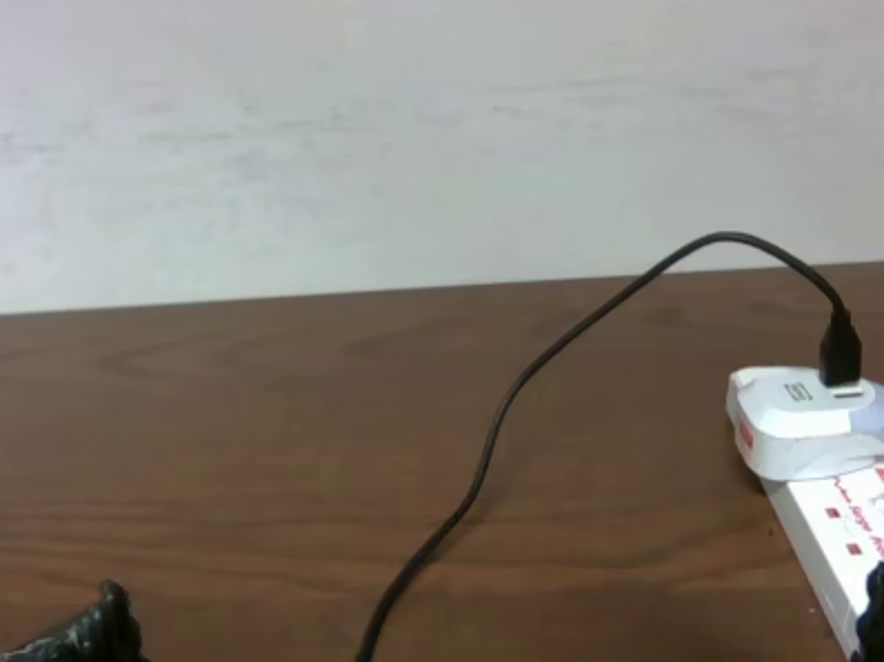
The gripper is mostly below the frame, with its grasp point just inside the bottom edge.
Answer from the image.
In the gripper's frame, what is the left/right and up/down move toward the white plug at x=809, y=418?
0.140 m to the right, then 0.069 m down.
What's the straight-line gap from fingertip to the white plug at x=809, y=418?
0.263 m.
